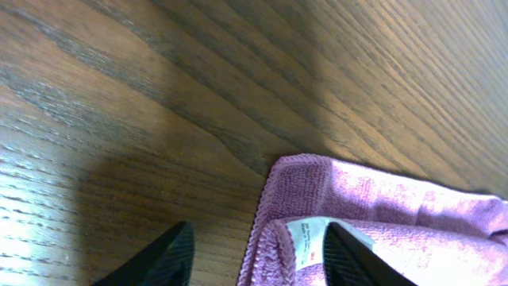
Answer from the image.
Q1. Operator check: the white sewn-in label left or right of TCP?
A1. The white sewn-in label? right.

Q2. What's the approach-axis offset to the purple cloth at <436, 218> from the fingertips? Report lengths in cm.
A2. About 7.1cm, forward only.

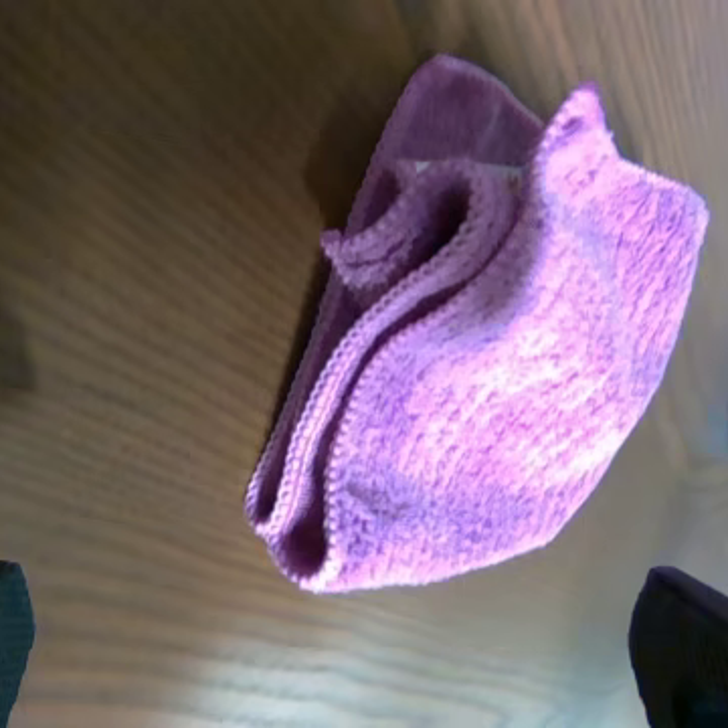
Q3. Operator check: the purple cloth at <514, 245> left or right of TCP?
A3. The purple cloth at <514, 245>? right.

Q4. What's the approach-axis offset to the purple cloth at <514, 245> from the fingertips? Report lengths in cm.
A4. About 5.1cm, forward only.

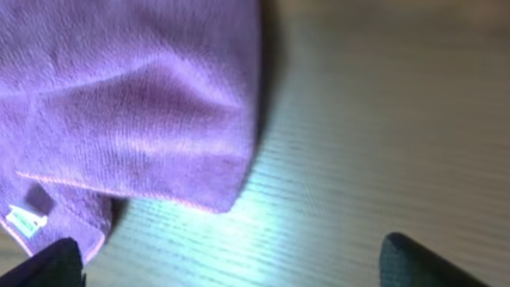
Q5. Operator check: the purple cloth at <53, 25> left or right of TCP?
A5. The purple cloth? left.

Q6. What's the approach-axis offset to the white sewn-in label from the fingertips? Report lengths in cm.
A6. About 12.0cm, forward only.

